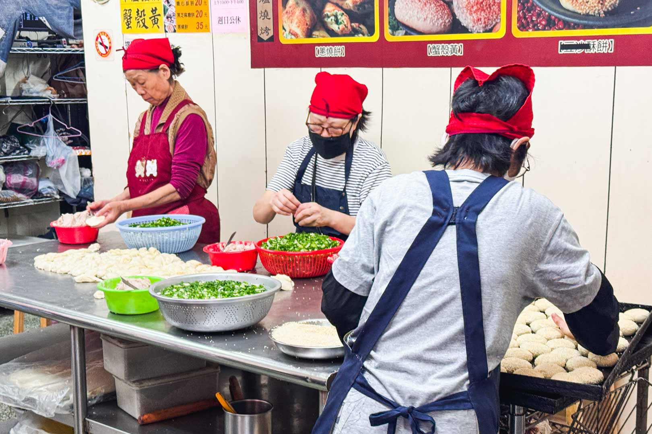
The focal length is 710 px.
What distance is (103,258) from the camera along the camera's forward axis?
312cm

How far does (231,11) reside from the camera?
171 inches

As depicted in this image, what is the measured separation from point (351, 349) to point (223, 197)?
3.05m

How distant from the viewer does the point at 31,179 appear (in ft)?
20.5

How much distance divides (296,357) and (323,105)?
1.41 m

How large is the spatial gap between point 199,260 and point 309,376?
54.8 inches

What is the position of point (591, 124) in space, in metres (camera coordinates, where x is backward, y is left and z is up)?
(-3.20, -1.20, 0.42)

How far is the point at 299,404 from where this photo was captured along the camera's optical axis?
277 cm

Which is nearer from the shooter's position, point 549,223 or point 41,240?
point 549,223

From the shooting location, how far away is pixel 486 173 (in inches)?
66.1

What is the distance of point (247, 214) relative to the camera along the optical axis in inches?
180

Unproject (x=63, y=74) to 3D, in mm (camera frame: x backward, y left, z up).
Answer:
(-6602, 2441, 1328)

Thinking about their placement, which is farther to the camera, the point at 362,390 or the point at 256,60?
the point at 256,60

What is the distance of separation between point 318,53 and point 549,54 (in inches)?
52.3

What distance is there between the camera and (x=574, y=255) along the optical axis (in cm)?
160

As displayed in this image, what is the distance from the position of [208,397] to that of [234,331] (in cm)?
55

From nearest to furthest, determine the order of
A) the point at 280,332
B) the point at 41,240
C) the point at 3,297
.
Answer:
the point at 280,332, the point at 3,297, the point at 41,240

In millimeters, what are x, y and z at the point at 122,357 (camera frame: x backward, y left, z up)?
(-2588, 741, -512)

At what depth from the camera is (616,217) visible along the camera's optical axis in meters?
3.21

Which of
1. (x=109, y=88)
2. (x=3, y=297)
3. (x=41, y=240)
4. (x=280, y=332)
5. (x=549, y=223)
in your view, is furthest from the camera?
(x=109, y=88)

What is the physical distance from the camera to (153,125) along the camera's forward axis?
3.79m

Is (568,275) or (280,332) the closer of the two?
(568,275)

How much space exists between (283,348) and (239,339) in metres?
0.23
